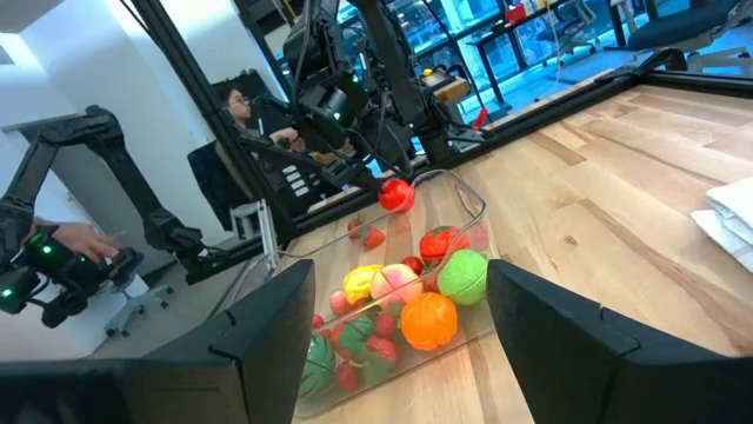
- How much distance separates the camera from the yellow pepper? Answer in a sentence.
- In this image, the depth of the yellow pepper is roughly 376 millimetres.
- Give me the depth of the red tomato @ (x=398, y=193). Answer in a sentence.
- Seen from the camera, the red tomato @ (x=398, y=193) lies at a depth of 645 millimetres.
- Any idea how wide the red tomato @ (x=398, y=193) is? Answer in a sentence.
- In reality, the red tomato @ (x=398, y=193) is 60 millimetres wide.
- Depth to the produce-filled tupperware, please. Answer in a sentence.
- The depth at the produce-filled tupperware is 315 millimetres.
